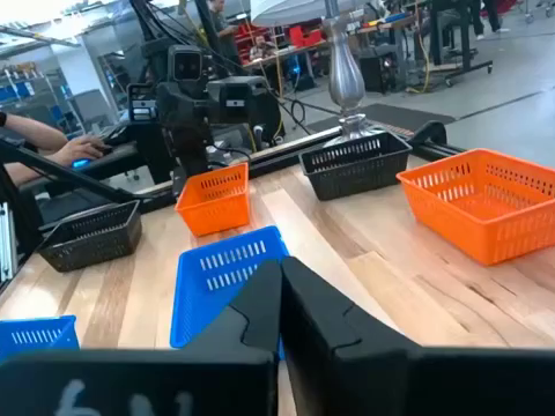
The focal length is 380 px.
With respect to the gripper, is the orange basket at pixel column 501, row 203 located on the left or on the right? right
After going 47cm forward, am I still short of the orange basket at pixel column 501, row 203? (yes/no) no
